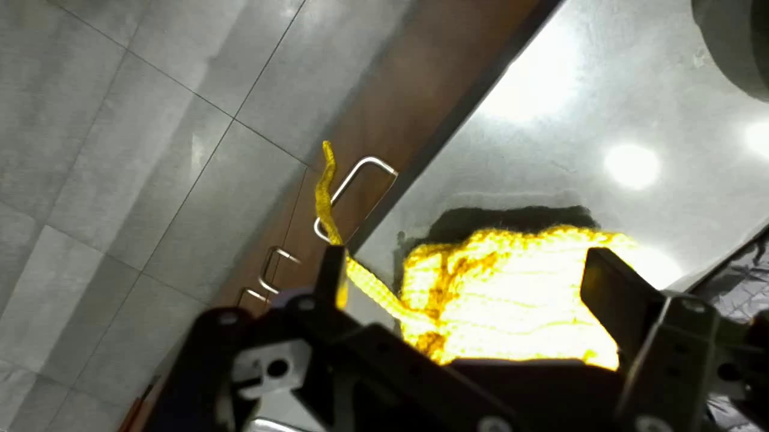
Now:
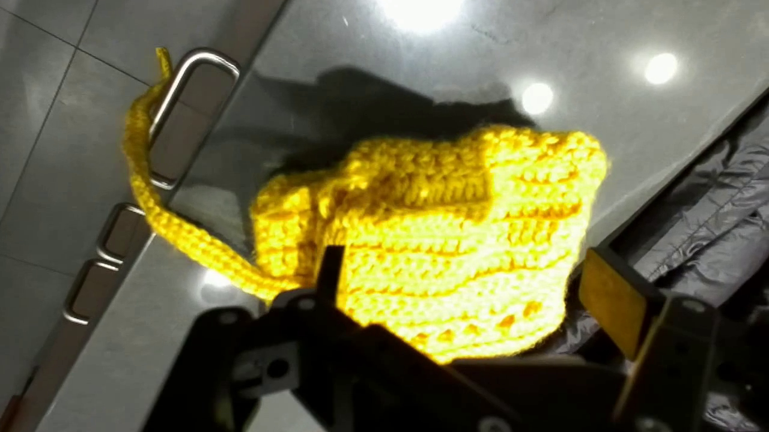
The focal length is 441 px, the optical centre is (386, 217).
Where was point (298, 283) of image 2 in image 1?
[426, 315]
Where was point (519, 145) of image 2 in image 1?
[579, 239]
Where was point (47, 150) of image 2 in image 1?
[199, 195]
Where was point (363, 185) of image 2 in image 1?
[477, 256]
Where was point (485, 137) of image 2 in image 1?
[557, 232]
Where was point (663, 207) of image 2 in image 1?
[703, 290]
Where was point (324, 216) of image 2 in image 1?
[450, 273]
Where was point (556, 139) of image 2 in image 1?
[605, 237]
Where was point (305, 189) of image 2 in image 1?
[439, 255]
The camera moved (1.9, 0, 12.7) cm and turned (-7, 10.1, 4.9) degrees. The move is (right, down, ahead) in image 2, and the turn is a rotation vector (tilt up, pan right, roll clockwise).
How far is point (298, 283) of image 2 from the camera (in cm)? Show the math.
Same point in image 1: (426, 315)
Lens distortion: small
With the camera's turn undone = (426, 315) rotated by (7, -10.1, -4.9) degrees = (354, 259)
Disparity in x = 354 - 298 = 56 px
Pixels from centre = 354 - 386 = -32 px
Depth = (focal length * move right - pixels from centre * move ahead) / disparity = (441 * 1.9 - (-32) * 12.7) / 56 = (837.9 - (-406.4)) / 56 = 1244.3 / 56 = 22.2 cm
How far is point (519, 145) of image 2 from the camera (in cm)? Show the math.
Same point in image 1: (579, 239)
Lens distortion: small
With the camera's turn undone = (579, 239) rotated by (7, -10.1, -4.9) degrees = (492, 173)
Disparity in y = 173 - 145 = 28 px
Pixels from centre = 173 - 217 = -44 px
Depth = (focal length * move down - pixels from centre * move ahead) / disparity = (441 * 0 - (-44) * 12.7) / 28 = (0 - (-558.8)) / 28 = 558.8 / 28 = 20.0 cm
